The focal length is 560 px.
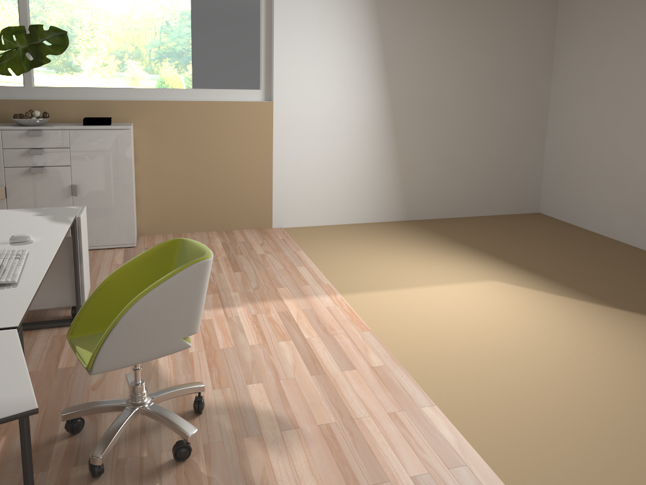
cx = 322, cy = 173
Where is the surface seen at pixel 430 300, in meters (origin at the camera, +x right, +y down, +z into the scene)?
(0.77, 0.91, 3.98)

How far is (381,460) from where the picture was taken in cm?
230

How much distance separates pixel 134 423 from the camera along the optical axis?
8.21ft

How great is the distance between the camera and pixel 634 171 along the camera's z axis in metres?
5.39

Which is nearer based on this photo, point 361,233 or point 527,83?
point 361,233

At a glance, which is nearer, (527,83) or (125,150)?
(125,150)

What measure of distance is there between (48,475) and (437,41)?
513cm

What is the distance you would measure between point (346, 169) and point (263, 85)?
1234 millimetres

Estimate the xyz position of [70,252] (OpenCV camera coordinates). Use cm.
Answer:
(-156, 49, 343)

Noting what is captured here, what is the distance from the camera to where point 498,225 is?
20.0ft

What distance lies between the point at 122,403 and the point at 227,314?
129 centimetres

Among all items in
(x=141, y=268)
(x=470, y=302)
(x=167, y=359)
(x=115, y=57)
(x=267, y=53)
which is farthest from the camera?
(x=267, y=53)

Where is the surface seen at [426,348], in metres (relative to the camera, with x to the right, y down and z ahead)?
(0.60, 1.03, 3.26)

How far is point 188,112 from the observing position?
5319 millimetres

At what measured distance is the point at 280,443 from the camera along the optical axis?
2390 millimetres

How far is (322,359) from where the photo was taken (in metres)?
3.10

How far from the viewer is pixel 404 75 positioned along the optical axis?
5.91m

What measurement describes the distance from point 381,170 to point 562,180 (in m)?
2.12

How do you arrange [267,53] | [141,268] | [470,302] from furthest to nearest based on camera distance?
[267,53] → [470,302] → [141,268]

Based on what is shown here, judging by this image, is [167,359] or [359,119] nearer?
[167,359]

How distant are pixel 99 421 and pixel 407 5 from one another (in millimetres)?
4751

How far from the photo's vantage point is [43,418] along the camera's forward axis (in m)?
2.52

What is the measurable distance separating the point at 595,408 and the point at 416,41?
13.4ft
